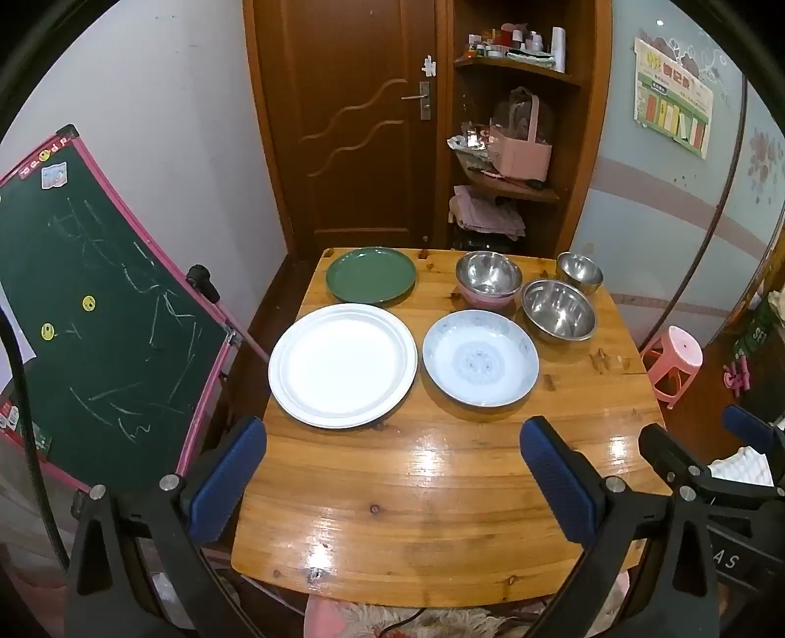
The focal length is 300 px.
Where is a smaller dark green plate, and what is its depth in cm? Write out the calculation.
Position in the image: (366, 275)
Opposite edges: (326, 275), (415, 275)
Size in pixels = 415 - 326 = 89 px
Physical size ≈ 17.6 cm
Depth = focal length · physical size / size in pixels = 300 · 17.6 / 89 = 59.3 cm
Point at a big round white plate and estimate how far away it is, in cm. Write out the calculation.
Position in the image: (344, 364)
Opposite edges: (270, 384), (416, 347)
Size in pixels = √((416 - 270)² + (384 - 347)²) = 151 px
Physical size ≈ 22.8 cm
Depth = focal length · physical size / size in pixels = 300 · 22.8 / 151 = 45.3 cm
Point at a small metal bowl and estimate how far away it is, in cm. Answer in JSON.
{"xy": [557, 311], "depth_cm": 50.6}
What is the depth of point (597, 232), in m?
0.81
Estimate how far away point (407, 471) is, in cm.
35.3
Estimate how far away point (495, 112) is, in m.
0.86
